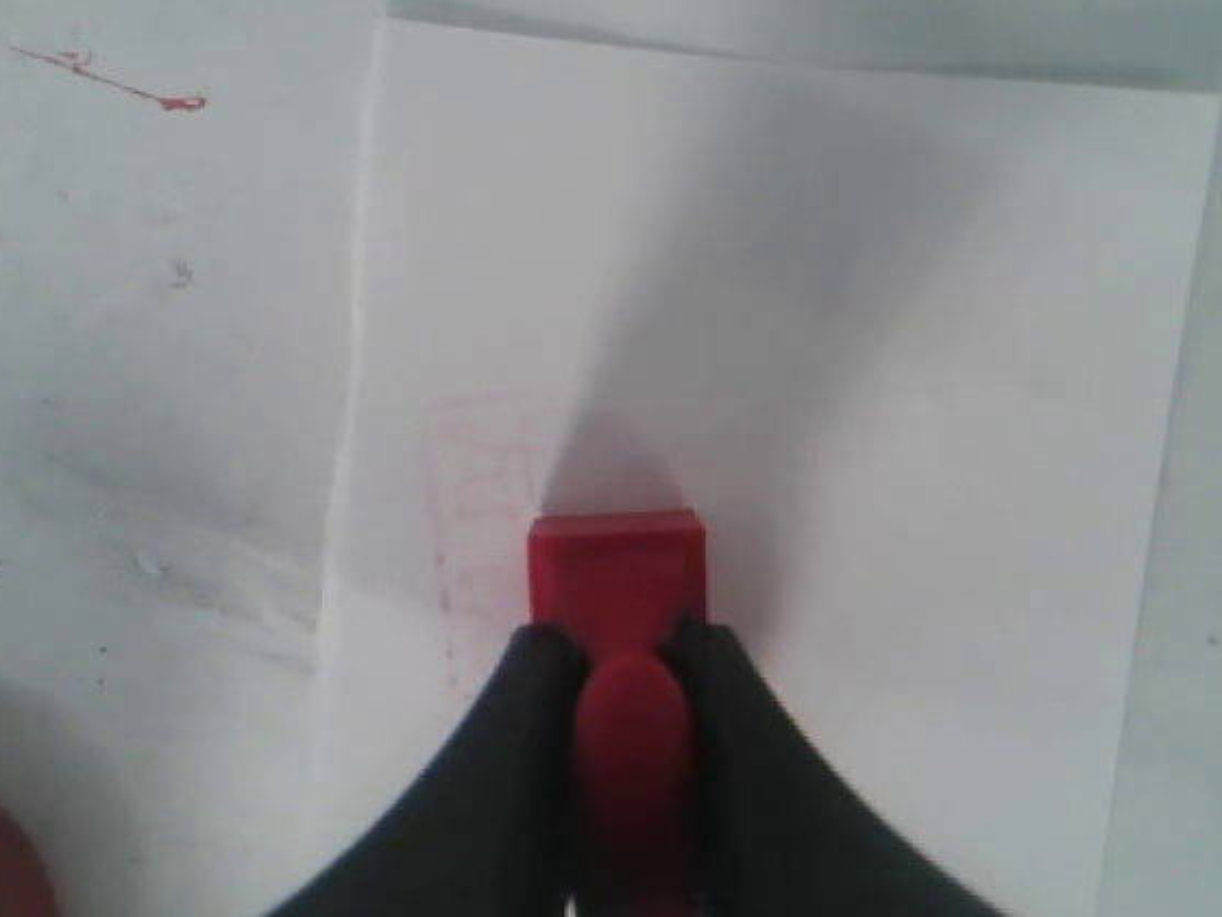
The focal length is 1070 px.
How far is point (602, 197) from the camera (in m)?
0.131
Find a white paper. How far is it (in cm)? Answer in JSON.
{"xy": [852, 314], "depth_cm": 13.3}
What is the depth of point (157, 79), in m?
0.128
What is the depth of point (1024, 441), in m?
0.135
